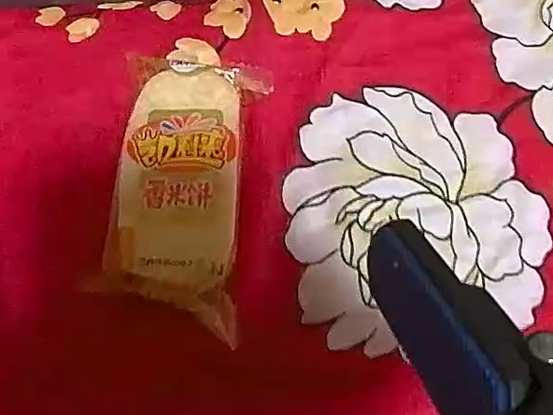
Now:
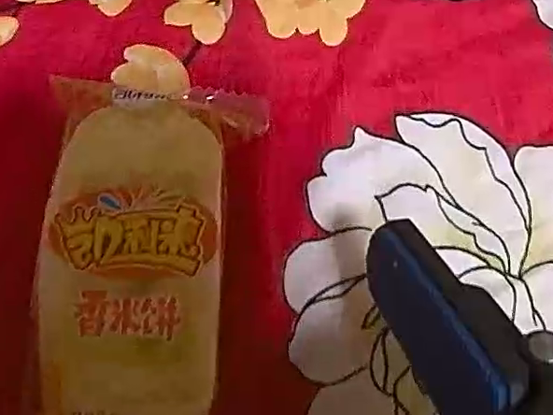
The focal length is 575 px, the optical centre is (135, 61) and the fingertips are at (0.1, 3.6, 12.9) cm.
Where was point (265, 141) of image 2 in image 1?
[270, 99]
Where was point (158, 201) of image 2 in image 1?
[199, 124]
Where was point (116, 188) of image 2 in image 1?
[172, 117]
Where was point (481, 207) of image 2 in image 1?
[426, 152]
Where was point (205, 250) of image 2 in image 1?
[229, 154]
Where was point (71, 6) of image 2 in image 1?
[137, 12]
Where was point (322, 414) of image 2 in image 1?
[308, 286]
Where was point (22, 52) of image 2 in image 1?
[103, 42]
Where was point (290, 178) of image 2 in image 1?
[286, 124]
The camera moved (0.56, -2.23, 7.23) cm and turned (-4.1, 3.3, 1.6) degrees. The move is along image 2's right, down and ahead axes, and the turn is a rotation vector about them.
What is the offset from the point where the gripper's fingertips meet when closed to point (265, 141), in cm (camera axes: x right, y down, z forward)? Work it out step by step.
Match in image 1: (270, 99)
Lens distortion: small
Without the rotation = (270, 99) rotated by (4.1, -3.3, -1.6) degrees = (236, 54)
Parallax in y = 54 - 141 = -87 px
Pixels from centre = 54 - 61 = -7 px
Depth = (focal length · move down - pixels from centre · move ahead) / parallax = (575 · (-2.23) - (-7) · 7.23) / (-87) = (-1282.25 - (-50.61)) / (-87) = -1231.64 / (-87) = 14.2 cm
Right of the camera = (x - centre x) · depth / focal length = (265 - 135) · 14.2 / 575 = 3.2 cm
Down from the camera = (y - centre y) · depth / focal length = (141 - 61) · 14.2 / 575 = 2.0 cm
Offset = (right, down, depth) - fingertips = (3.2, 2.0, 14.2) - (0.1, 3.6, 12.9) = (3.1, -1.6, 1.3) cm
Is that point where the fingertips would close? no
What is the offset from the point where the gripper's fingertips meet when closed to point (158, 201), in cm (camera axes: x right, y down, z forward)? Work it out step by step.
Match in image 1: (199, 124)
Lens distortion: small
Without the rotation = (199, 124) rotated by (4.1, -3.3, -1.6) degrees = (167, 81)
Parallax in y = 81 - 201 = -120 px
Pixels from centre = 81 - 61 = 20 px
Depth = (focal length · move down - pixels from centre · move ahead) / parallax = (575 · (-2.23) - 20 · 7.23) / (-120) = (-1282.25 - 144.6) / (-120) = -1426.85 / (-120) = 11.9 cm
Right of the camera = (x - centre x) · depth / focal length = (158 - 135) · 11.9 / 575 = 0.5 cm
Down from the camera = (y - centre y) · depth / focal length = (201 - 61) · 11.9 / 575 = 2.9 cm
Offset = (right, down, depth) - fingertips = (0.5, 2.9, 11.9) - (0.1, 3.6, 12.9) = (0.4, -0.7, -1.0) cm
Is that point where the fingertips would close? yes
